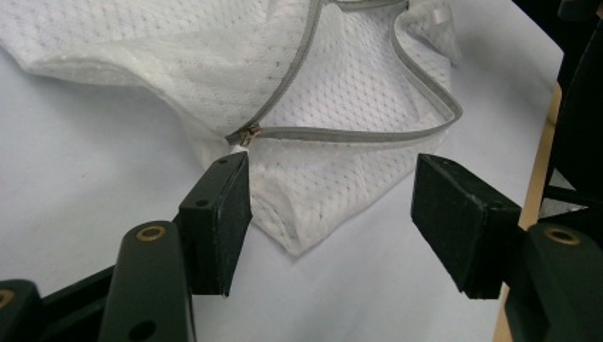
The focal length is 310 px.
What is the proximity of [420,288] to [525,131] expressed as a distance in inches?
7.72

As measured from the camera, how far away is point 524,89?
0.979ft

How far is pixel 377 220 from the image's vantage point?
174 millimetres

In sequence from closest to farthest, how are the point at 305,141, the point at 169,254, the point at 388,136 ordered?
1. the point at 169,254
2. the point at 305,141
3. the point at 388,136

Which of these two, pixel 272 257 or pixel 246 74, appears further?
pixel 272 257

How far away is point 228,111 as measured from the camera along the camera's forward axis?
0.122m

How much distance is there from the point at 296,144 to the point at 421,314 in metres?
0.113

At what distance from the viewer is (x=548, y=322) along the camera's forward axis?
53mm

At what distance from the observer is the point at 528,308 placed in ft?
0.205

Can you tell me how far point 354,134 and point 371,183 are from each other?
0.031 m

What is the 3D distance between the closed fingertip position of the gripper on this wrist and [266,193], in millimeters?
49

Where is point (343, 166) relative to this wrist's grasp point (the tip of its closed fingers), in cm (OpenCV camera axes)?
(1.4, -0.9, 6.4)

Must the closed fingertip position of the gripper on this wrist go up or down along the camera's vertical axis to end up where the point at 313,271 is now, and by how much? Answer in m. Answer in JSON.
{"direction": "down", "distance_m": 0.042}

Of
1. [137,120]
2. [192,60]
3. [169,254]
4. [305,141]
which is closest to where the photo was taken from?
[169,254]

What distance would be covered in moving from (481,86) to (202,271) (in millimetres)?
285

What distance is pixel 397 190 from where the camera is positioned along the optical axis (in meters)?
0.187

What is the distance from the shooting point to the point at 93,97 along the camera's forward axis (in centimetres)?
13.8

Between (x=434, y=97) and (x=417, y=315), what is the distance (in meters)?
0.158

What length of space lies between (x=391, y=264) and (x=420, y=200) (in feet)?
0.258

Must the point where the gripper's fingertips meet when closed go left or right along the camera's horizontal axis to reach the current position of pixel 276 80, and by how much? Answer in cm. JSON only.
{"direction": "left", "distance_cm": 2.0}

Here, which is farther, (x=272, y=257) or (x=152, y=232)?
(x=272, y=257)

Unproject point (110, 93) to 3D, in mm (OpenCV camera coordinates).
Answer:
(-88, -36, 141)

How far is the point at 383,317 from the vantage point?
154 mm

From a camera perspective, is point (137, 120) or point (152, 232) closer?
point (152, 232)

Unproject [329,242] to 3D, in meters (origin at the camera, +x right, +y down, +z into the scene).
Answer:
(0.015, 0.037, 0.157)

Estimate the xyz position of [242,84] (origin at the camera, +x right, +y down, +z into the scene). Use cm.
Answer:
(-2.2, -3.3, 12.0)

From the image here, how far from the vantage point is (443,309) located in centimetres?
17.0
